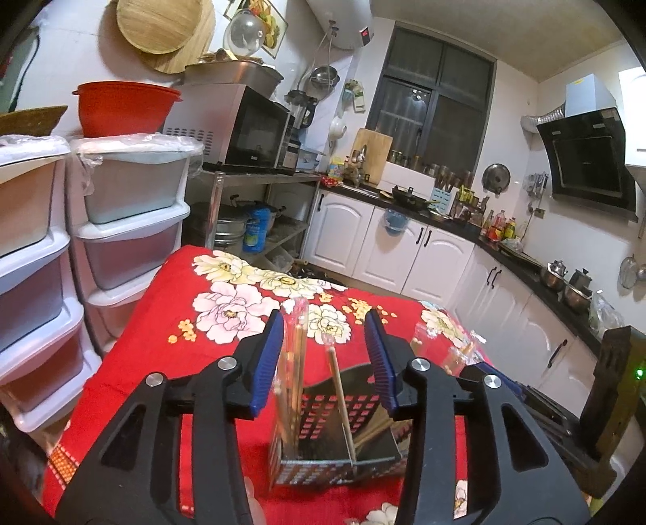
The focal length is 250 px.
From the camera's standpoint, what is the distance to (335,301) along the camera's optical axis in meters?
0.551

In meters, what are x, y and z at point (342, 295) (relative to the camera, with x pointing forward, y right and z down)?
(0.602, 0.049, 0.091)

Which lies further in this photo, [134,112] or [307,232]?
[307,232]

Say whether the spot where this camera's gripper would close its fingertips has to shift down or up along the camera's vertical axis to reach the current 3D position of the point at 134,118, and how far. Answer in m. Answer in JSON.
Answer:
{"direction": "up", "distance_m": 0.328}

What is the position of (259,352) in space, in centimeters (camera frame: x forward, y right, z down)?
(8.5, -2.3, 3.5)

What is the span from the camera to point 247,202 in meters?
1.246

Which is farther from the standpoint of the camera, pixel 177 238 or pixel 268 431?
pixel 177 238

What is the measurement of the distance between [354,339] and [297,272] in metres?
1.143

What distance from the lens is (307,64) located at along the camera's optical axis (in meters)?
1.522

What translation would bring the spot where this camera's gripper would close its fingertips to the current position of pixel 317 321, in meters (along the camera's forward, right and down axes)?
(0.350, -0.009, 0.091)

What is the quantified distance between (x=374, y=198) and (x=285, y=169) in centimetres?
77.6

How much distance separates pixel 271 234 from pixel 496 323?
134.8 centimetres

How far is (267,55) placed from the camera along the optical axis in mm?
1073

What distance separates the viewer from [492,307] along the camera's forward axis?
116.7 cm

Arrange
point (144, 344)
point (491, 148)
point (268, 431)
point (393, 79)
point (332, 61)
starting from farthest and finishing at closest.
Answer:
1. point (393, 79)
2. point (491, 148)
3. point (332, 61)
4. point (144, 344)
5. point (268, 431)

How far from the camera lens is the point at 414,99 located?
1.989m

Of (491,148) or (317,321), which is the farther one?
(491,148)

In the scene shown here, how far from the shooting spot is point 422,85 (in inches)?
75.04

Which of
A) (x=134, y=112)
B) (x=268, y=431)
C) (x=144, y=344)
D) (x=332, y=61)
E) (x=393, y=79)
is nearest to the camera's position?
(x=268, y=431)

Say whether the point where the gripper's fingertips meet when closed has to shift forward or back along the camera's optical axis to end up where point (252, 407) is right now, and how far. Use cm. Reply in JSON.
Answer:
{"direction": "back", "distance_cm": 6.8}

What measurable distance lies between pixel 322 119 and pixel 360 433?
207.1cm

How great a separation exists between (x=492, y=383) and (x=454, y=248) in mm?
1842

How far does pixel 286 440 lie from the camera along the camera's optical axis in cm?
15.6

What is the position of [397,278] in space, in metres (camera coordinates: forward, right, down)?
(1.840, 0.576, 0.161)

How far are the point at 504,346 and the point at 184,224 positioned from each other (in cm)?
149.6

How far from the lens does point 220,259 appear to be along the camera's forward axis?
57.1 centimetres

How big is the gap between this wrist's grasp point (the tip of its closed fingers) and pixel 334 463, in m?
0.137
